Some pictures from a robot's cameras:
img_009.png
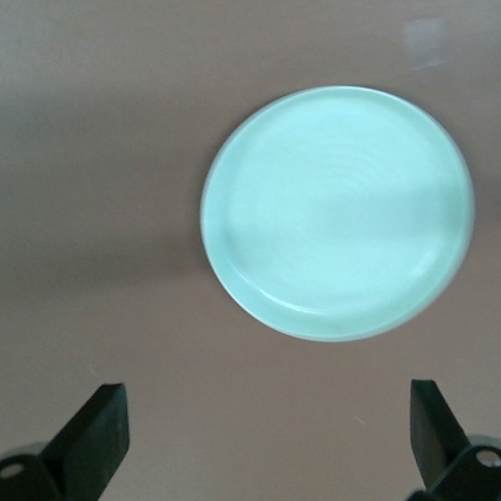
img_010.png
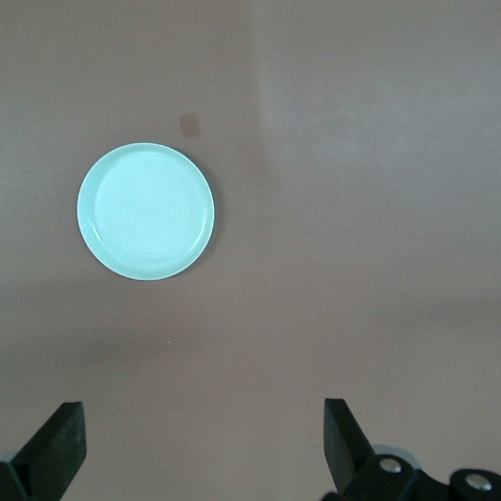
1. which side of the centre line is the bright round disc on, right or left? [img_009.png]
Right
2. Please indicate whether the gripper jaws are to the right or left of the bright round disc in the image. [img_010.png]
Right
